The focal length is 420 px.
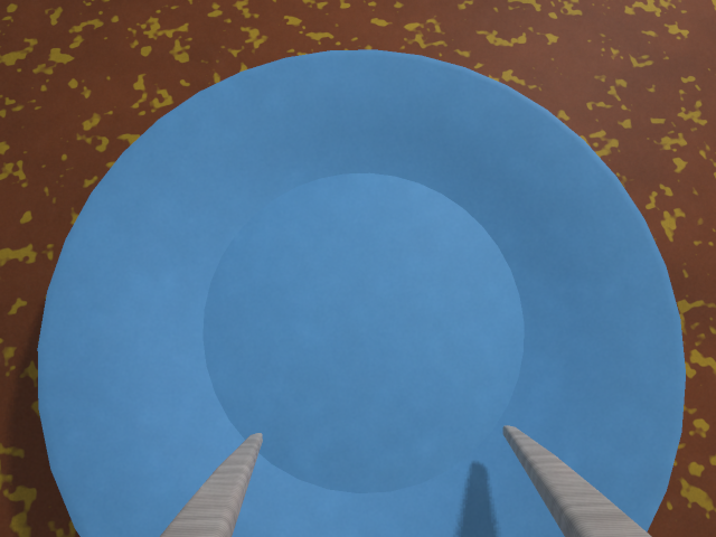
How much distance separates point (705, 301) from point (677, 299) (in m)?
0.012

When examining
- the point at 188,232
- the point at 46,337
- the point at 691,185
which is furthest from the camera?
the point at 691,185

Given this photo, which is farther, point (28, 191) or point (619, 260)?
point (28, 191)

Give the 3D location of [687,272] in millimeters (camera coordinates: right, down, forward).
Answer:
(138, 2, 175)

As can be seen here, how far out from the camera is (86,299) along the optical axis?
0.144 meters

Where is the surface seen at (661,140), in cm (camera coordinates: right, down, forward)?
(14.1, -5.9, 19.3)

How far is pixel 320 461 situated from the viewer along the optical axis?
0.146 meters

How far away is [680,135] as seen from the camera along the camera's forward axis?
19.4 cm

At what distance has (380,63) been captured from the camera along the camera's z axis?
17.3 centimetres

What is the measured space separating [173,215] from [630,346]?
6.89 inches

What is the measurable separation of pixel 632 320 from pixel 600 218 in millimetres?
39

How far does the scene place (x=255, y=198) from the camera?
0.173 metres

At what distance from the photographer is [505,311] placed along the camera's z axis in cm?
16.4

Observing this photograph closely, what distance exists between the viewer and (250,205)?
0.172 metres

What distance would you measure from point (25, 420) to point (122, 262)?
6.7 centimetres

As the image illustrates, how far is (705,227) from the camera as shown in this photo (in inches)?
7.13

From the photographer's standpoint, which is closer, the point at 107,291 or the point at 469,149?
the point at 107,291
